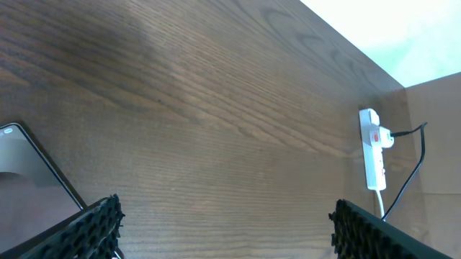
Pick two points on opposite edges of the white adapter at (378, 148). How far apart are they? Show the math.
Actual size ≈ 20.4 cm
Opposite edges: (374, 110), (383, 189)
Size in the image = √((383 - 374)² + (189 - 110)²) = 80 px
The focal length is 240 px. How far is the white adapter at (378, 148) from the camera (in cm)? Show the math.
Depth = focal length · actual size / size in the image = 240 · 20.4 / 80 = 61.2 cm
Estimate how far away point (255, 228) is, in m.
0.338
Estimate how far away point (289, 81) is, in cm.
45.5
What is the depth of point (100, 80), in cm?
24.4
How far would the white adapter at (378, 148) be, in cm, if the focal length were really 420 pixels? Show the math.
Depth = focal length · actual size / size in the image = 420 · 20.4 / 80 = 107.1 cm
